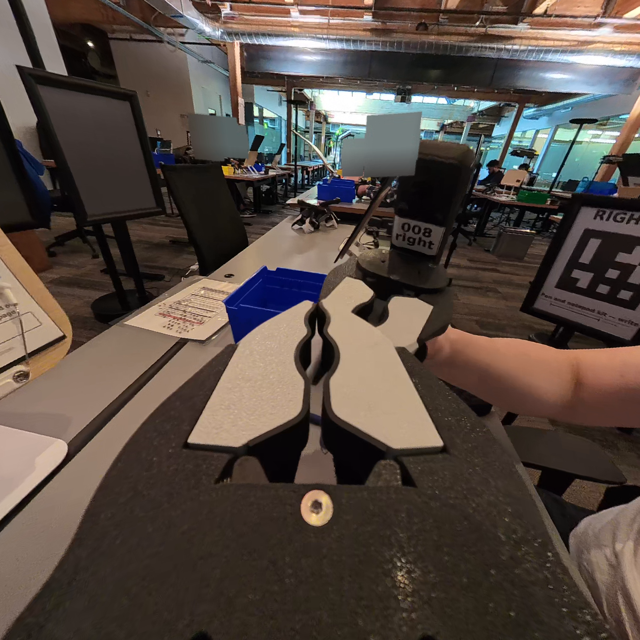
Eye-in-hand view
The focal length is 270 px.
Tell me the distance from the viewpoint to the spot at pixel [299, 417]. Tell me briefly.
Looking through the camera, the spot at pixel [299, 417] is about 2.8 in away.
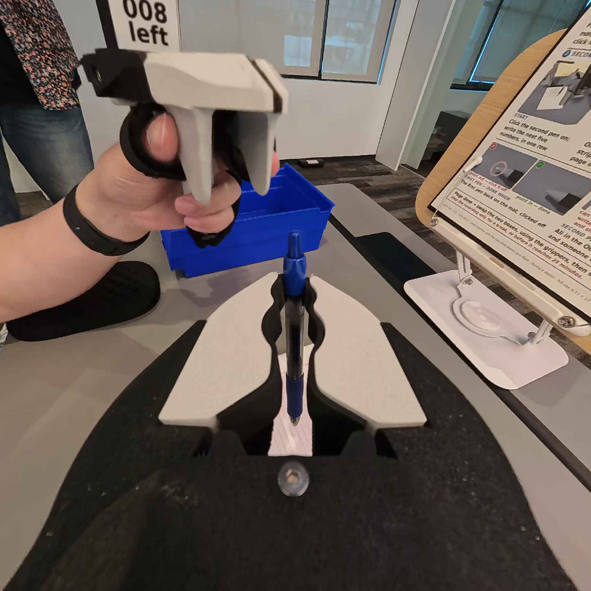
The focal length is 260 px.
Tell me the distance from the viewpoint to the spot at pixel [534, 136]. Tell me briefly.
Looking through the camera, the spot at pixel [534, 136] is about 11.7 in away.
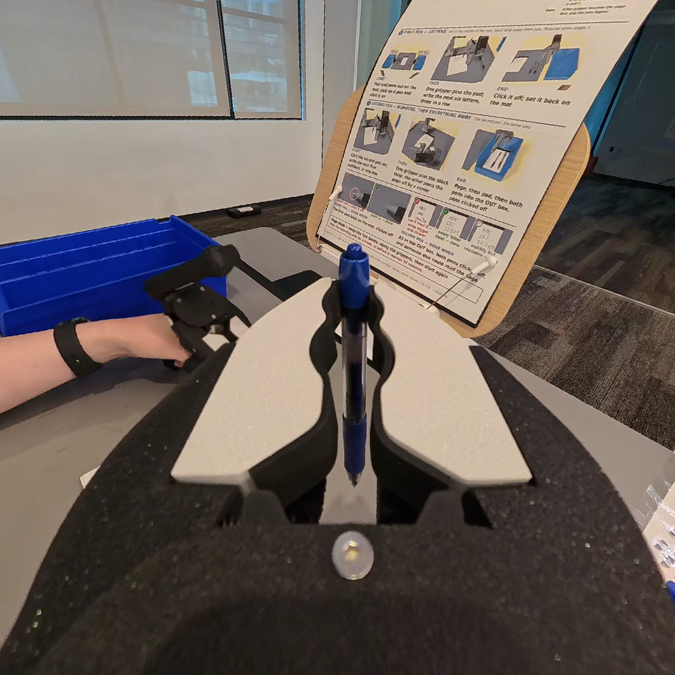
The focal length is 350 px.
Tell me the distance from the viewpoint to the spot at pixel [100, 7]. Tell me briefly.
Looking through the camera, the spot at pixel [100, 7] is about 81.9 in away.
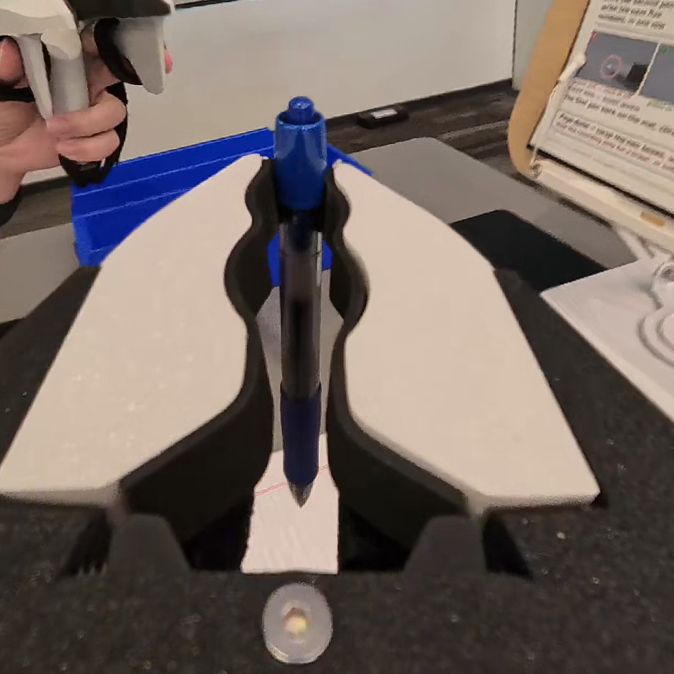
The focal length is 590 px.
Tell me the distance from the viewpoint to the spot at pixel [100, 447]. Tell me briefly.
Looking through the camera, the spot at pixel [100, 447] is about 2.7 in away.
